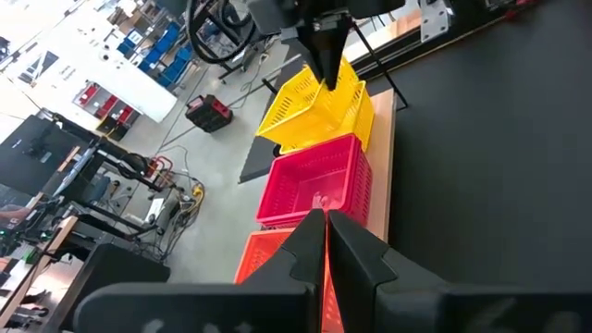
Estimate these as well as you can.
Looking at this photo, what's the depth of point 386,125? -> The depth is 47 cm.
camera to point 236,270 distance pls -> The camera is 202 cm from point 236,270.
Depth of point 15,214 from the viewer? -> Depth: 247 cm.
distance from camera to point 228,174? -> Estimated at 289 cm.
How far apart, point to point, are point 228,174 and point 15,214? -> 177 cm or so.
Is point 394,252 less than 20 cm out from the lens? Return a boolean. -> true
